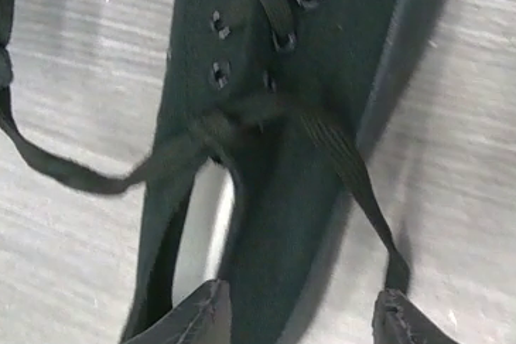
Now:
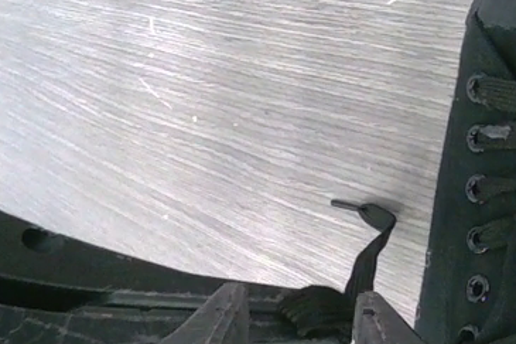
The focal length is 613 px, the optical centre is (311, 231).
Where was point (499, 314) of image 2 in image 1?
[240, 90]
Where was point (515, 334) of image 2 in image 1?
[255, 98]
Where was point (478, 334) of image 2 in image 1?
[219, 112]
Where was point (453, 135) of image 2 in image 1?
out of view
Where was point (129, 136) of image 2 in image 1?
out of view
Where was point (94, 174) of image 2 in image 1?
out of view
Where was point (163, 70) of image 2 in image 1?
out of view
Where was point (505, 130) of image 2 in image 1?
out of view
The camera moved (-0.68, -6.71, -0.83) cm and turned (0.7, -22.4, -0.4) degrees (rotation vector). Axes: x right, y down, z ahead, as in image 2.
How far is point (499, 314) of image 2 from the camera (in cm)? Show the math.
In image 1: (240, 90)
Lens distortion: small
Corrected for the turn = (240, 90) rotated by (-0.7, 22.4, 0.4) degrees = (485, 94)
Shift in y = 94 - 314 = -220 px
Pixels from centre = 94 - 231 = -137 px
Depth = (focal length * move down - pixels from centre * move ahead) / shift = (613 * (-6.71) - (-137) * (-0.83)) / (-220) = (-4113.23 - 113.71) / (-220) = -4226.94 / (-220) = 19.2 cm
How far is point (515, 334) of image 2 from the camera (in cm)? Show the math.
In image 1: (255, 98)
Lens distortion: small
Corrected for the turn = (255, 98) rotated by (-0.7, 22.4, 0.4) degrees = (501, 101)
Shift in y = 101 - 334 = -233 px
Pixels from centre = 101 - 231 = -130 px
Depth = (focal length * move down - pixels from centre * move ahead) / shift = (613 * (-6.71) - (-130) * (-0.83)) / (-233) = (-4113.23 - 107.9) / (-233) = -4221.13 / (-233) = 18.1 cm
